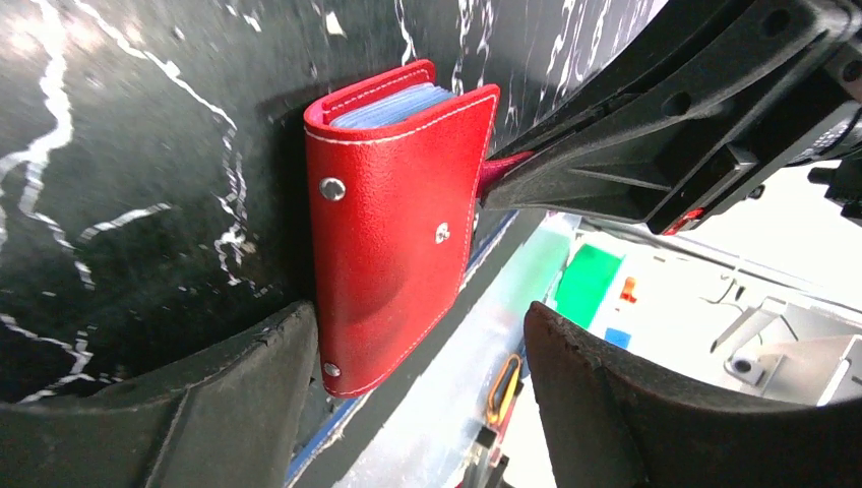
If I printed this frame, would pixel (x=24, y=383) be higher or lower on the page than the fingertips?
lower

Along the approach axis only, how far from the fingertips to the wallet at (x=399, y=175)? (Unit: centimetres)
1.2 centimetres

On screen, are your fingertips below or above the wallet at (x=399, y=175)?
below

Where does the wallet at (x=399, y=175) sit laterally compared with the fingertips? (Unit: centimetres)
0.4 centimetres left

